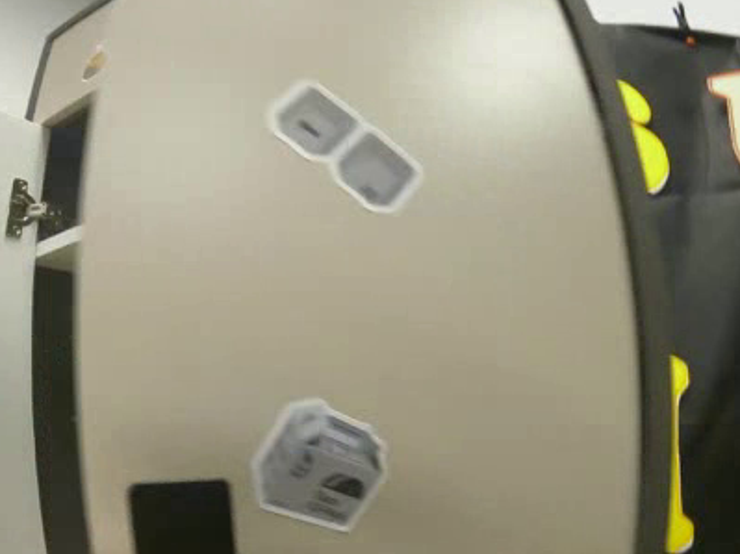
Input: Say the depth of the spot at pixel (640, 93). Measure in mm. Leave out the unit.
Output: 838
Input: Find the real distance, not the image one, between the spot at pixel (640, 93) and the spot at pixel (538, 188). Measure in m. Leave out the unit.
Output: 0.774
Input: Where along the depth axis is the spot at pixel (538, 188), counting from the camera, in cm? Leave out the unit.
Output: 27.6
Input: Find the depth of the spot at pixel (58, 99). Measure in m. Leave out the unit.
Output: 0.474
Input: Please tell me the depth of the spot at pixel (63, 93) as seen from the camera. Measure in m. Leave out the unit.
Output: 0.474
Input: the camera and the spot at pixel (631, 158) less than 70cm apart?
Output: yes
